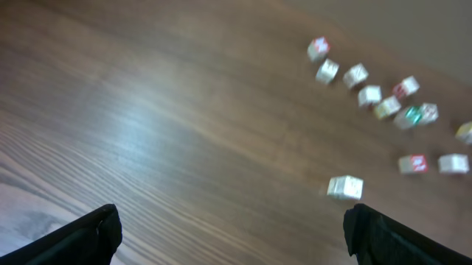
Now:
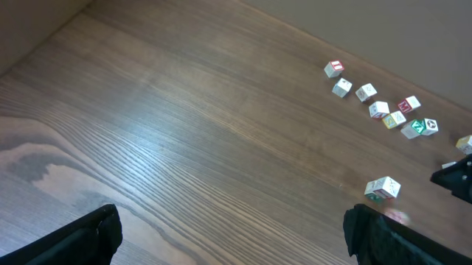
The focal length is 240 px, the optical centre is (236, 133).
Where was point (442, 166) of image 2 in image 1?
[438, 161]
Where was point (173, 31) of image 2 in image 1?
[128, 12]
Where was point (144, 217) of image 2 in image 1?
hidden
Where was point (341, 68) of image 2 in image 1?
[326, 46]
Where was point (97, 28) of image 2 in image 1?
[35, 13]
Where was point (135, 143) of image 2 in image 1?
[85, 152]
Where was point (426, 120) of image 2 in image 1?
[425, 105]
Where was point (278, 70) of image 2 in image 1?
[252, 54]
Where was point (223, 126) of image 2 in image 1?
[186, 127]
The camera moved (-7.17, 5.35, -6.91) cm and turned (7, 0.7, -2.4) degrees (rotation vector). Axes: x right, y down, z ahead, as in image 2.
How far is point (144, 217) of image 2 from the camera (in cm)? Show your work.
Same point in image 1: hidden, so can't triangulate
Depth by eye ~ 42.8 cm
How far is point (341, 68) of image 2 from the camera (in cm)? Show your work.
Same point in image 1: (326, 46)
Lens distortion: small
Corrected for the turn = (326, 46) rotated by (-7, -0.7, 2.4) degrees = (322, 82)
Shift in x = 322 - 341 = -19 px
Pixels from centre = 322 - 236 = 86 px
Depth = (focal length * move right - pixels from centre * move ahead) / shift = (240 * (-7.17) - 86 * (-6.91)) / (-19) = (-1720.8 - (-594.26)) / (-19) = -1126.54 / (-19) = 59.3 cm
